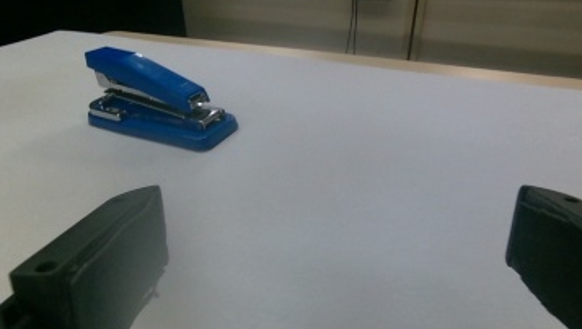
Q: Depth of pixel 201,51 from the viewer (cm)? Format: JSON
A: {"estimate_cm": 48.8}
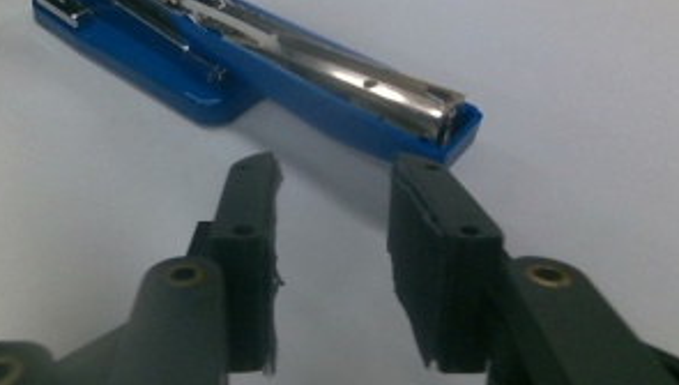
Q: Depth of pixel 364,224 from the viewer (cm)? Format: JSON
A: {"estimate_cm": 16.0}
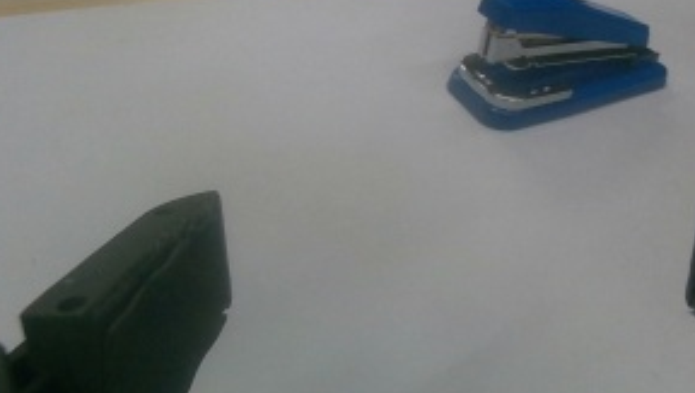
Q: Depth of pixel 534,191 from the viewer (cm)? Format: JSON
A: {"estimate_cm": 23.1}
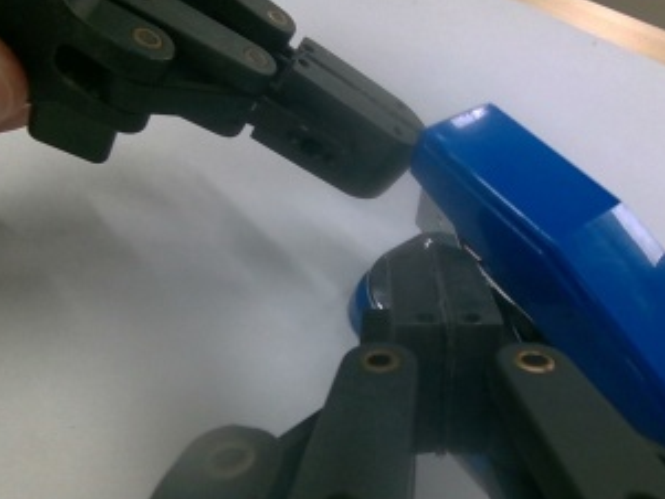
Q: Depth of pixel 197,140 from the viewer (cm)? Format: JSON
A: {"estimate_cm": 20.4}
